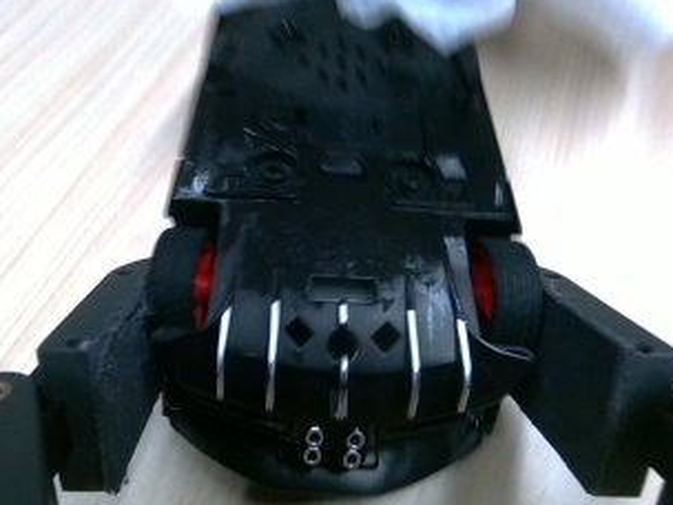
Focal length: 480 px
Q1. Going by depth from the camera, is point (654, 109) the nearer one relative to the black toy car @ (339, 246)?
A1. No

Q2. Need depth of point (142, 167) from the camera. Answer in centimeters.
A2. 14.1 centimeters

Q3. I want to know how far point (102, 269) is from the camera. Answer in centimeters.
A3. 12.3 centimeters

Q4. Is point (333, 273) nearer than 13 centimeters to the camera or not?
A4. Yes

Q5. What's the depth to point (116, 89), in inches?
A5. 6.3 inches

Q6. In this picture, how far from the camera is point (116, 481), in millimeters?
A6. 64 millimeters

